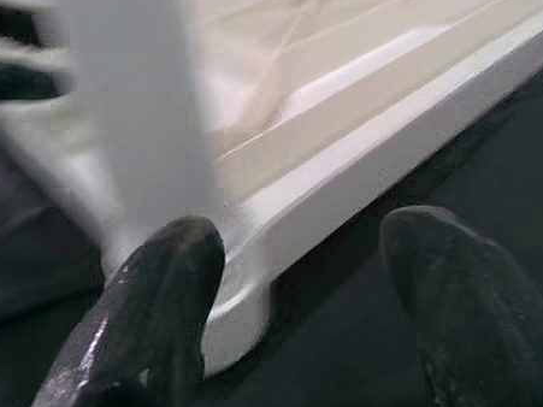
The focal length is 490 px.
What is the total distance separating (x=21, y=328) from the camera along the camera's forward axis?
0.742 feet

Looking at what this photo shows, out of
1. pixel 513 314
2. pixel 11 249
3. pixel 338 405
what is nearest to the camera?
pixel 513 314

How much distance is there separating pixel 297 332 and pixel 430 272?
0.134 metres

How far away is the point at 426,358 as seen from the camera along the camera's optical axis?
8.6 centimetres

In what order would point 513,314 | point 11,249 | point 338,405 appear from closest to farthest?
1. point 513,314
2. point 338,405
3. point 11,249

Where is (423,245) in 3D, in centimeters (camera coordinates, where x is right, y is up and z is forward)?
(2.6, -0.7, 8.4)

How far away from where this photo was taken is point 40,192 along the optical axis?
0.999ft

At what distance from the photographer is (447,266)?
0.076 m

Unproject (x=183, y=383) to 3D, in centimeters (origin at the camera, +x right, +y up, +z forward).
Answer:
(-1.3, -2.6, 7.2)

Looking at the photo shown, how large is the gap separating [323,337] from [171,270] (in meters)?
0.142

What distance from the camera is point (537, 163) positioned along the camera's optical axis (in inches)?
11.12

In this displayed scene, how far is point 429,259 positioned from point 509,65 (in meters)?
0.281

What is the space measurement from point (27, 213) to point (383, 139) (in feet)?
0.689

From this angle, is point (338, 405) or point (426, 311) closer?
point (426, 311)

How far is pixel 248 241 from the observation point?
0.189 metres

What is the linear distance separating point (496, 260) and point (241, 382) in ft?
0.466

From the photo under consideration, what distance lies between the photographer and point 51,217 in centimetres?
28.5

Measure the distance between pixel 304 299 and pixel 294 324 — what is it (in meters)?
0.013

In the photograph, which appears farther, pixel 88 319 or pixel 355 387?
pixel 355 387

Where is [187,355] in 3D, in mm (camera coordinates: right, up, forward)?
(-12, -22, 73)

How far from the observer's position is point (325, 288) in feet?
0.726

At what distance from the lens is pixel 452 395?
0.241ft

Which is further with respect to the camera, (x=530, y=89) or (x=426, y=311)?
(x=530, y=89)
